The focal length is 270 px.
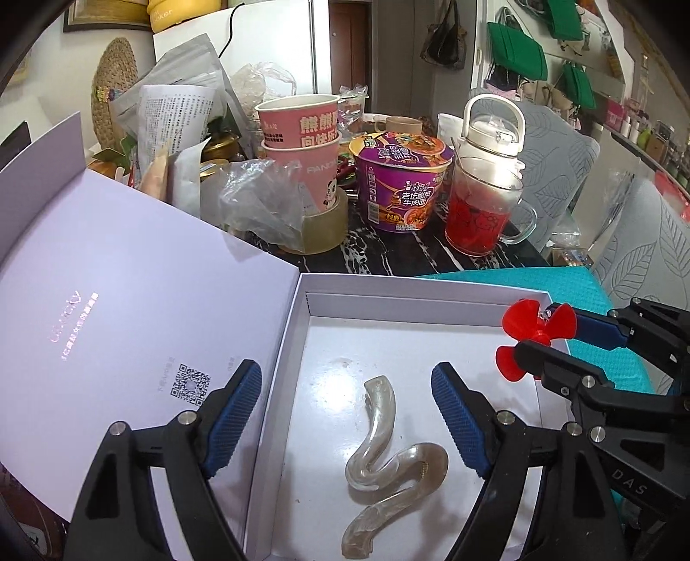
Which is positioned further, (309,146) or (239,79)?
(239,79)

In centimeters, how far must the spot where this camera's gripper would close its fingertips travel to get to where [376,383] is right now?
5.0

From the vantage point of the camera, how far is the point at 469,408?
0.077 metres

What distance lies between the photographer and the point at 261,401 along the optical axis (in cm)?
13.5

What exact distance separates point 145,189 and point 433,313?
0.941ft

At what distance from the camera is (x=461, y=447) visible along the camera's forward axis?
0.246 feet

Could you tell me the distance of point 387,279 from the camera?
7.85 inches

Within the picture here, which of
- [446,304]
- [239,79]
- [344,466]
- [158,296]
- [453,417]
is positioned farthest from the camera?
[239,79]

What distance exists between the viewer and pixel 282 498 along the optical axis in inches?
5.55

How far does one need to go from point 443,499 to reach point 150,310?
22.8 cm

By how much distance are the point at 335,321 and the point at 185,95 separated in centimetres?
31.6

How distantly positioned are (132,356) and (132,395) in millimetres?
21

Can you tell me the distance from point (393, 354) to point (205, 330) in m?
0.148

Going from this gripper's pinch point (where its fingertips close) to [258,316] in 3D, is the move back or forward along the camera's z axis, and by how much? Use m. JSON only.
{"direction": "forward", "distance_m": 0.030}

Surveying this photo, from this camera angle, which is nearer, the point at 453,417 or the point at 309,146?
the point at 453,417

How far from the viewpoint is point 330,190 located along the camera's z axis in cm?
27.9

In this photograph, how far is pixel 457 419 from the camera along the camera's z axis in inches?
3.22

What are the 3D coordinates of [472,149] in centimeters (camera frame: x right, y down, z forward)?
(17.4, -19.4, 29.1)

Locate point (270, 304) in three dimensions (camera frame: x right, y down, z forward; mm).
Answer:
(-48, 8, 170)

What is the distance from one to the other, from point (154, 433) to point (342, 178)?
1.297ft

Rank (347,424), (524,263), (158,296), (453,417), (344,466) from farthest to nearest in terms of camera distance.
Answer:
(524,263) → (347,424) → (344,466) → (158,296) → (453,417)

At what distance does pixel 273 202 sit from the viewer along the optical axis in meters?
0.202

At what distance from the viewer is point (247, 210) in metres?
0.178

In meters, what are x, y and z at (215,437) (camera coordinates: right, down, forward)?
(-0.040, 0.045, 0.066)

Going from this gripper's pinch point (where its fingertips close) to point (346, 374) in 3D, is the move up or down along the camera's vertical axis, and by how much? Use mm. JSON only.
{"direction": "down", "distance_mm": 31}

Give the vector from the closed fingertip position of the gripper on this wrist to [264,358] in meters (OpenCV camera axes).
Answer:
(-0.047, 0.005, 0.018)

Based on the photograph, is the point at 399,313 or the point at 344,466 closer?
the point at 344,466
